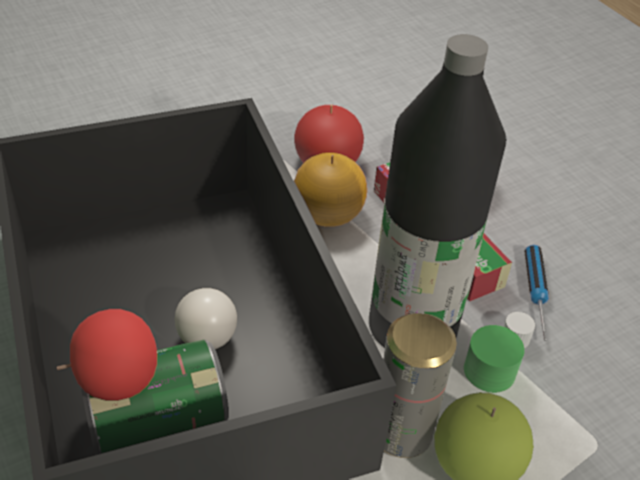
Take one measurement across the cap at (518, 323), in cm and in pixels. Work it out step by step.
True size ~ 2.8 cm
Endpoints: (510, 314), (531, 336)
Size in the image = sqrt((531 - 510)**2 + (336 - 314)**2) = 30 px
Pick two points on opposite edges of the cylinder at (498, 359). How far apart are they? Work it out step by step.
True size ~ 4.6 cm
Endpoints: (468, 351), (519, 366)
Size in the image = sqrt((519 - 468)**2 + (366 - 351)**2) = 53 px
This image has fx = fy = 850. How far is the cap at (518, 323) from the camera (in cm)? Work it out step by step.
Depth = focal length * true size / size in the image = 850 * 2.8 / 30 = 79.3 cm
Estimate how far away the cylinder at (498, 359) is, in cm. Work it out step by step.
Depth = focal length * true size / size in the image = 850 * 4.6 / 53 = 73.8 cm
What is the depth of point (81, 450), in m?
0.708
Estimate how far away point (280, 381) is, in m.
0.768
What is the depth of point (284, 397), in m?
0.756
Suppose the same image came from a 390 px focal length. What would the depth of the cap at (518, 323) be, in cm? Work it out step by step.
Depth = focal length * true size / size in the image = 390 * 2.8 / 30 = 36.4 cm
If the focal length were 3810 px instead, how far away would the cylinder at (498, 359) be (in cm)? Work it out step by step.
Depth = focal length * true size / size in the image = 3810 * 4.6 / 53 = 330.7 cm
